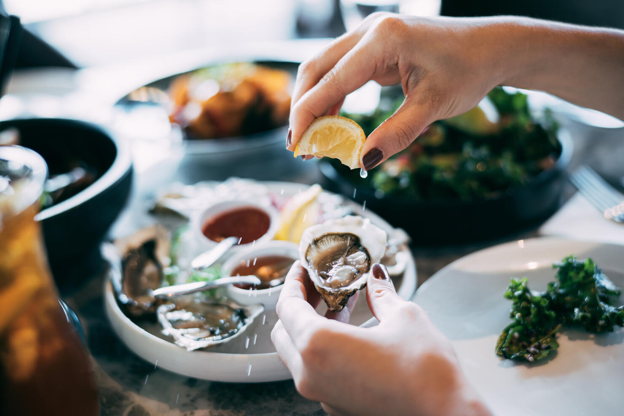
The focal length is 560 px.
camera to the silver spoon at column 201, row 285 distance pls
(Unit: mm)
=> around 474 millimeters
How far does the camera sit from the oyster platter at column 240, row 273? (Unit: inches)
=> around 19.7 inches
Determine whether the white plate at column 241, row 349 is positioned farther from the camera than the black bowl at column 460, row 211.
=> no
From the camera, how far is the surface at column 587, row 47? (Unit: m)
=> around 0.516 meters
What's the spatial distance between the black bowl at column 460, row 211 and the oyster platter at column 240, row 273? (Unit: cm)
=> around 22.8 centimeters
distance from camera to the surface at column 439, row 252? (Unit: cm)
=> around 58.4 centimeters
